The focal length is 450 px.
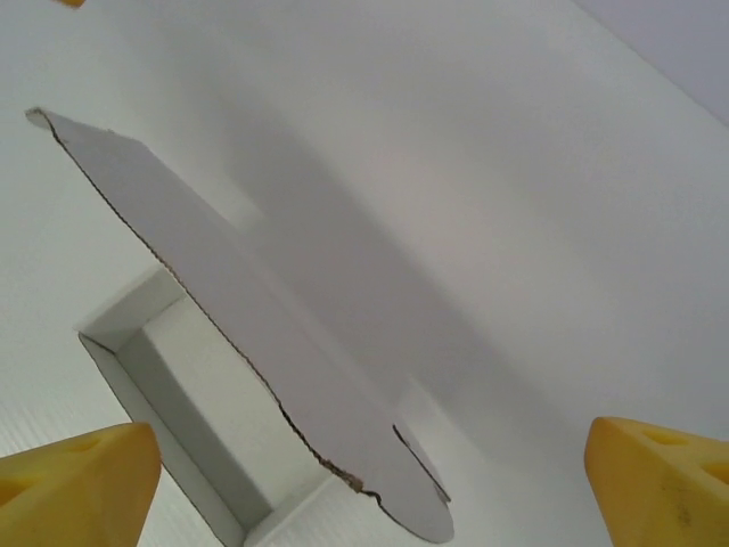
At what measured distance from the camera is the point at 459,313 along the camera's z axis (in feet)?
1.006

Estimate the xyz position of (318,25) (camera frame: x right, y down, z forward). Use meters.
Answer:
(-0.044, -0.221, 0.396)

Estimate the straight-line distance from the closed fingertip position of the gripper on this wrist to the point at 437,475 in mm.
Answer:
197

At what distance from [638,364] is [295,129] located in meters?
0.305

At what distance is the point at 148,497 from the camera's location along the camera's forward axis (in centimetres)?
9.1

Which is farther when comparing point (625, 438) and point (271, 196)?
point (271, 196)

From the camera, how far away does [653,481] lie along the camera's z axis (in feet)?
0.243

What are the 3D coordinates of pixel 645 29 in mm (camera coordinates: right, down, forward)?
(255, -223, 403)

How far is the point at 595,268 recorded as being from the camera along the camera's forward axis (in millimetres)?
332

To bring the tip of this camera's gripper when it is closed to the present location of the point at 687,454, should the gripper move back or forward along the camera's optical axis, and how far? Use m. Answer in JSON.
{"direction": "back", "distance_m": 0.021}

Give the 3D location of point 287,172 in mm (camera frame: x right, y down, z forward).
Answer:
(-60, -75, 334)

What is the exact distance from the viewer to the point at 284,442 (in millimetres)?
264

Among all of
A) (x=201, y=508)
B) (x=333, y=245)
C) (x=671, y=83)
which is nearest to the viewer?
(x=201, y=508)

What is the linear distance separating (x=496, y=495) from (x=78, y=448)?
0.249 metres

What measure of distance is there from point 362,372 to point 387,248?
3.52 inches

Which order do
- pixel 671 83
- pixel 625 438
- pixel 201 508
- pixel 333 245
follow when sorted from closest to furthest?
pixel 625 438 < pixel 201 508 < pixel 333 245 < pixel 671 83

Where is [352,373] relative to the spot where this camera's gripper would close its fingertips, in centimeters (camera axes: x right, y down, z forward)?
(-1.0, 2.8, 19.0)

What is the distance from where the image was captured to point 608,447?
8.7 cm

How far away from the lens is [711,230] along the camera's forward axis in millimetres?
356

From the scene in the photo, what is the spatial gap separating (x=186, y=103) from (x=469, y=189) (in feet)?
0.765

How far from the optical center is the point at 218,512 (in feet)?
0.809

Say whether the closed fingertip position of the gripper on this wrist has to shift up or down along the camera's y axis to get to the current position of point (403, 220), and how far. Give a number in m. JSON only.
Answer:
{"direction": "up", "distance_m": 0.074}

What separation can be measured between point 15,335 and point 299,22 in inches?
12.95

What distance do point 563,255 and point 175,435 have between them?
11.43 inches

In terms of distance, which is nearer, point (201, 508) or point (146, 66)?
point (201, 508)

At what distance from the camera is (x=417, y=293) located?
1.014 feet
